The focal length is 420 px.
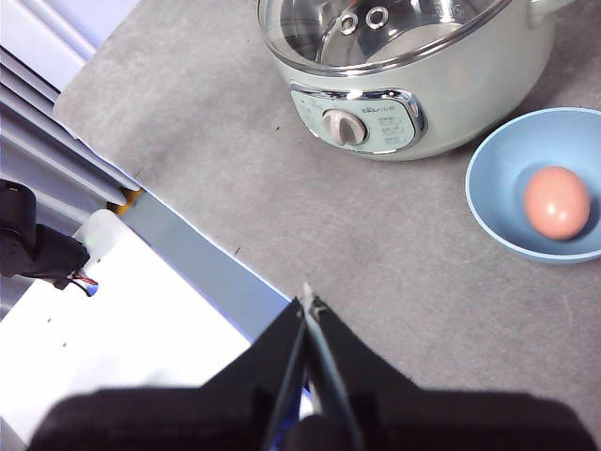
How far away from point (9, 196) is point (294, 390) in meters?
0.463

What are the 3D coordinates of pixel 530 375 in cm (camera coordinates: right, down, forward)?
(15.7, 10.7, 30.2)

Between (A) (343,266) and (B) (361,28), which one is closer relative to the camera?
(A) (343,266)

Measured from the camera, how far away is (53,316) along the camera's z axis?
53.2cm

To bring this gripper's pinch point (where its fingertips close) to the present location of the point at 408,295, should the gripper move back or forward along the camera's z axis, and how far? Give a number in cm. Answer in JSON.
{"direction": "forward", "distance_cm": 22.6}

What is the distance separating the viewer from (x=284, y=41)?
364 mm

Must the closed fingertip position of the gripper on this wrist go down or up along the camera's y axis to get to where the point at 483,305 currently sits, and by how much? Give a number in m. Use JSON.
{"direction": "down", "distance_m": 0.038}

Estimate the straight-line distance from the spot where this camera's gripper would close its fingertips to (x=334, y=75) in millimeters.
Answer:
230

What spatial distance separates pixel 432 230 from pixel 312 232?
0.385 ft

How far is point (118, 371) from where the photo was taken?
457mm

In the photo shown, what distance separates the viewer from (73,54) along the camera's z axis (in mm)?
1302

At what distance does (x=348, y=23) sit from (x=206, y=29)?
31.2cm

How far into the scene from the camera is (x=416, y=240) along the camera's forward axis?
0.378 meters

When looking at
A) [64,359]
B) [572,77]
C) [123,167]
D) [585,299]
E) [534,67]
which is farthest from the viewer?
[123,167]

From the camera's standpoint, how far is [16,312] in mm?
562

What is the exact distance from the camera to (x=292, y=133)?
49.2cm

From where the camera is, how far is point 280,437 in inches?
2.96

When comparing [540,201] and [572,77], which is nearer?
[540,201]

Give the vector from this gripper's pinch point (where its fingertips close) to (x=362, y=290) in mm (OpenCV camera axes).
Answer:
(48, 34, 245)

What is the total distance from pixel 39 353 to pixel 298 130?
1.348ft

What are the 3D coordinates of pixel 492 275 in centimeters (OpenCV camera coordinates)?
(14.8, 4.1, 34.0)

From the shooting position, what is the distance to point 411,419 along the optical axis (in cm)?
5.4

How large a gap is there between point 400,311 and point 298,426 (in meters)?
0.299

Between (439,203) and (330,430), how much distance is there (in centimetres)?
33.8

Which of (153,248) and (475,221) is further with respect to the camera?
(153,248)

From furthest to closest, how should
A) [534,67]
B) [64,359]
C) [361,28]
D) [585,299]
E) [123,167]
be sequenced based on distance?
[123,167], [64,359], [361,28], [534,67], [585,299]

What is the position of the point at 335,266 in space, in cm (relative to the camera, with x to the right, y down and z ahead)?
(2.6, 4.0, 39.9)
